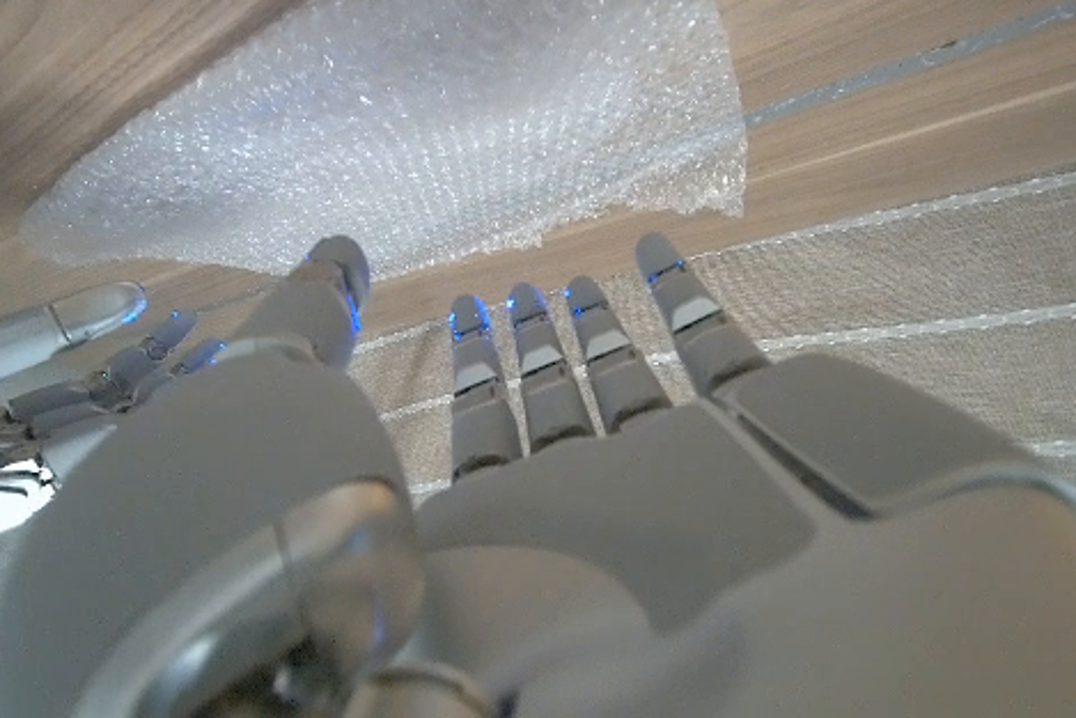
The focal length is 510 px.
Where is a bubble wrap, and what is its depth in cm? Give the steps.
Location: (455, 102)
Edges: (101, 145), (722, 34)
Size in the image = sqrt((722 - 101)^2 + (145 - 34)^2) = 631 px
Actual size ≈ 32.8 cm
Distance = focal length * actual size / size in the image = 510 * 32.8 / 631 = 26.5 cm
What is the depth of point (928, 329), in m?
0.498
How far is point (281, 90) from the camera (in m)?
0.249
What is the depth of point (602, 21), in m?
0.230
